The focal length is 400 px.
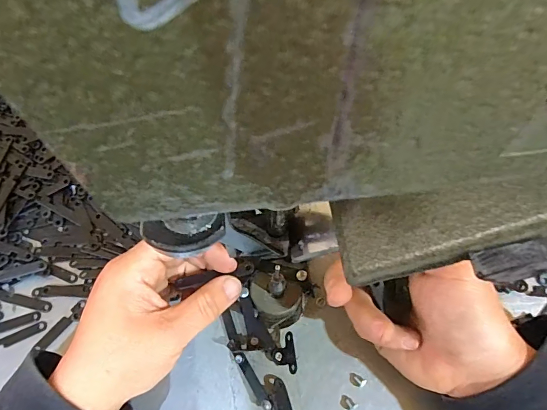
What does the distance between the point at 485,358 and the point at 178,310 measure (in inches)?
6.67

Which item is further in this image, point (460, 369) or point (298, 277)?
point (298, 277)

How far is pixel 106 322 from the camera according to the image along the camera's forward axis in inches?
8.23

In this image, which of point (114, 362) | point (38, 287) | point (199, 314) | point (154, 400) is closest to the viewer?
point (114, 362)

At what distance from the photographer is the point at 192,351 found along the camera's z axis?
0.288 meters

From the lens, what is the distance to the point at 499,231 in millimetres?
115

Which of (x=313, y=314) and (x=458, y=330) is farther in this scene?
(x=313, y=314)

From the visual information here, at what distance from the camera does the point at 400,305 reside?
25.1 cm

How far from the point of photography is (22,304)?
30.7cm

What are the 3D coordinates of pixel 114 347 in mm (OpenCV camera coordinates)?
(-85, 76, 204)

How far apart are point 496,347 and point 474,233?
0.129 m

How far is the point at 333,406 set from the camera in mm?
272

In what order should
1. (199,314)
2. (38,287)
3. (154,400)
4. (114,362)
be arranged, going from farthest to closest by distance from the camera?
(38,287), (154,400), (199,314), (114,362)

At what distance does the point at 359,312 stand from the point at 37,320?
0.812 feet

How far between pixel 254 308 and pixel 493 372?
0.156 metres

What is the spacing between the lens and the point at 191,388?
10.91 inches

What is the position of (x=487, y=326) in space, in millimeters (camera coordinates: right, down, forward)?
(113, 65, 214)

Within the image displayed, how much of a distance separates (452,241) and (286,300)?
0.185 metres

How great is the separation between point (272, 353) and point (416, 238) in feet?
0.610

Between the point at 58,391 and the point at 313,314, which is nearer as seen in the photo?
the point at 58,391

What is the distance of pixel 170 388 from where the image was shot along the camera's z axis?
277 mm

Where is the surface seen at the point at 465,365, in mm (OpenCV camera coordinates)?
(105, 88, 219)

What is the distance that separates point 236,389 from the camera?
27.7 centimetres
